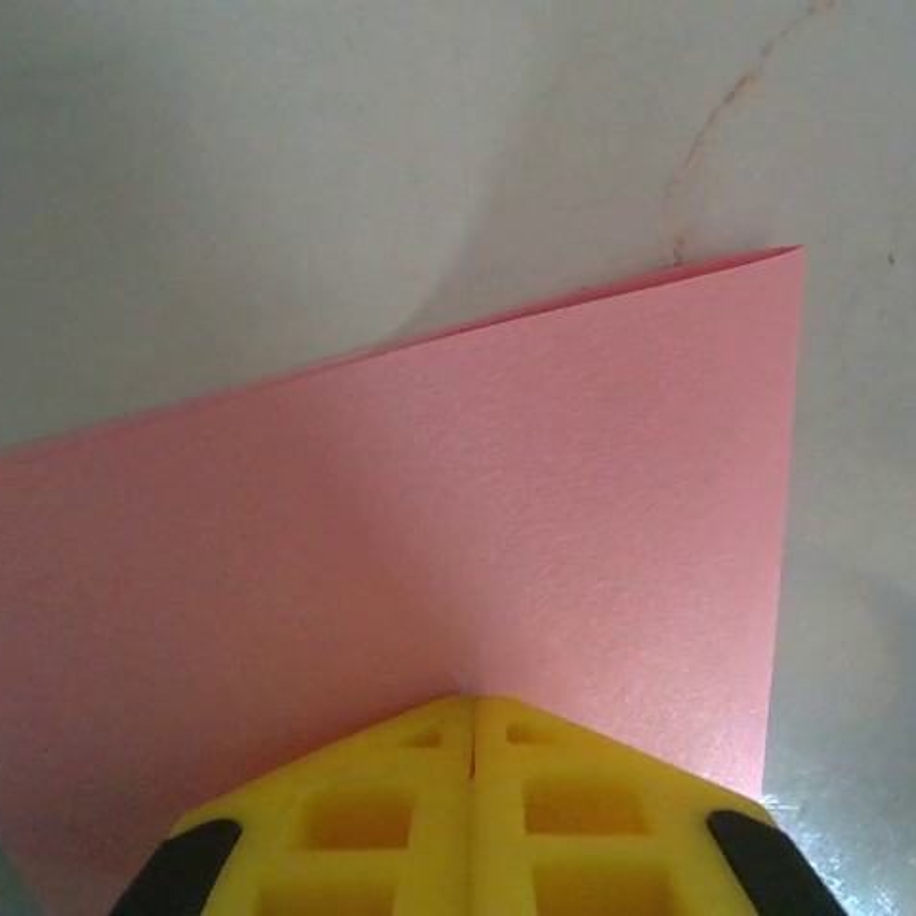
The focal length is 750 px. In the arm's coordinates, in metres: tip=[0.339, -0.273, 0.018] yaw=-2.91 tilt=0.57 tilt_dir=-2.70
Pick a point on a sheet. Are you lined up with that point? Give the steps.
Sheet: pixel (422, 497)
Spot straight below the gripper: (470, 732)
Offset right in the image ~ -0.005 m
Offset up in the image ~ 0.034 m
Image right, in the arm's axes = (cos(yaw), sin(yaw)) = (cos(-2.91), sin(-2.91)) = (-0.973, -0.230)
Image up, in the arm's axes = (-sin(yaw), cos(yaw)) = (0.230, -0.973)
Move = offset right * image right + offset up * image up = -0.005 * (-0.973, -0.230) + 0.034 * (0.230, -0.973) = (0.013, -0.032) m
Goal = tip + move = (0.339, -0.273) + (0.013, -0.032) = (0.352, -0.305) m
Length of the move = sqrt(0.013**2 + (-0.032)**2) = 0.035 m
Lined up (within 0.02 m)? 0.035 >= 0.02, so no
